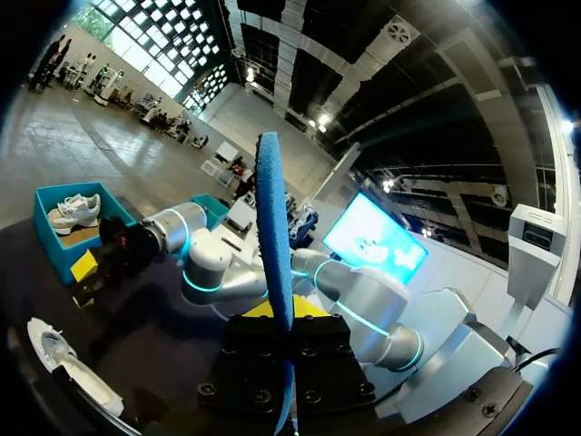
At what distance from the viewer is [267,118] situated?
796.9 centimetres

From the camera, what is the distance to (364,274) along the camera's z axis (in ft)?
0.993

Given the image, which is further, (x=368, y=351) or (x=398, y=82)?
(x=398, y=82)

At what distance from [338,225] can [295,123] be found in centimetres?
767.2

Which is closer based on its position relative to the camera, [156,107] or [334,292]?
[334,292]

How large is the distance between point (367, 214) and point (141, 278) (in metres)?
1.854

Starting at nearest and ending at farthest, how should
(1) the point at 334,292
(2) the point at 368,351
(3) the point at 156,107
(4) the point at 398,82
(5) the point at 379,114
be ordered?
(2) the point at 368,351 < (1) the point at 334,292 < (4) the point at 398,82 < (5) the point at 379,114 < (3) the point at 156,107

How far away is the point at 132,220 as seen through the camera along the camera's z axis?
556 mm

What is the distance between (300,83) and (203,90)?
15.243ft

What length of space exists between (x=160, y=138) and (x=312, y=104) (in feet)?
20.319

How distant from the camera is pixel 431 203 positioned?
19.888 ft

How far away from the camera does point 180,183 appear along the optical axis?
415.6 centimetres

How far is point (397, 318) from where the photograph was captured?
26.3 centimetres

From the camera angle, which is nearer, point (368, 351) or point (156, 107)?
point (368, 351)

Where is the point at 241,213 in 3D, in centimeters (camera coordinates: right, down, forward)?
(-100.8, -18.1, 395.3)

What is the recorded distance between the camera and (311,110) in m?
6.995

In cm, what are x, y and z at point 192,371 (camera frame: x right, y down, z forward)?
(-28.2, 43.5, 38.3)

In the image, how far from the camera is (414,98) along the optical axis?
11.268 feet

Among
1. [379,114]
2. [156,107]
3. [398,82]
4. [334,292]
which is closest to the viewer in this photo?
[334,292]

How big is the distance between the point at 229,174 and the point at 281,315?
761.7 cm

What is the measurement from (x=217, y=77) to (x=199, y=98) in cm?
136.4

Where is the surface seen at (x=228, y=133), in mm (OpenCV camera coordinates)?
(-2803, -4130, 7888)

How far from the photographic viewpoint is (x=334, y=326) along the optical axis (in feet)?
0.267
